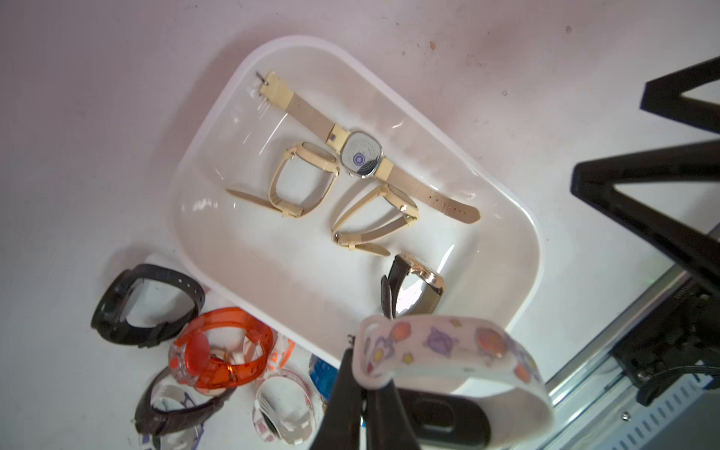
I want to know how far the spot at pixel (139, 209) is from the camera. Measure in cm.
21.4 cm
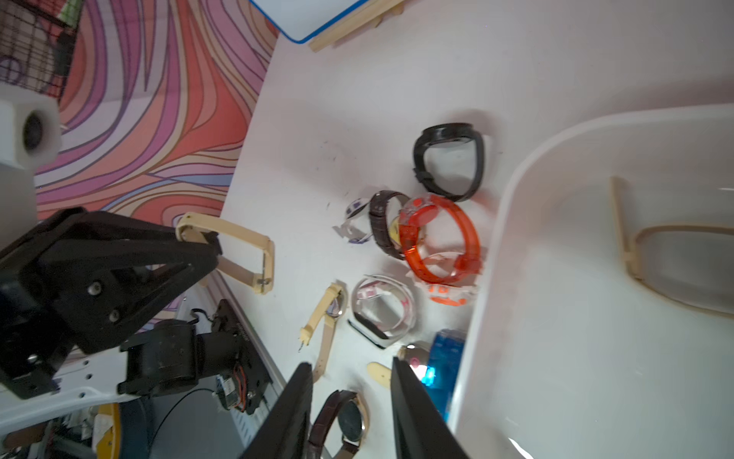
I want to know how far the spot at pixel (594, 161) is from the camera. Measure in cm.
16.4 cm
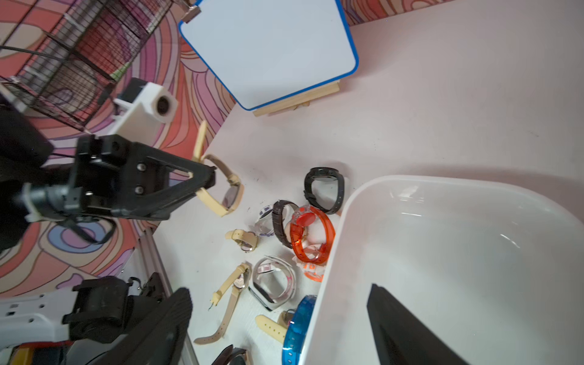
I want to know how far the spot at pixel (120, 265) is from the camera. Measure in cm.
65.3 cm
